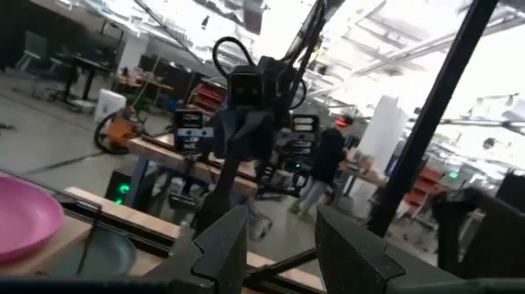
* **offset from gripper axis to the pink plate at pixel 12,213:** 32.0 cm to the left / 12.6 cm down.
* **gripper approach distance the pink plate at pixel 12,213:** 22.9 cm.
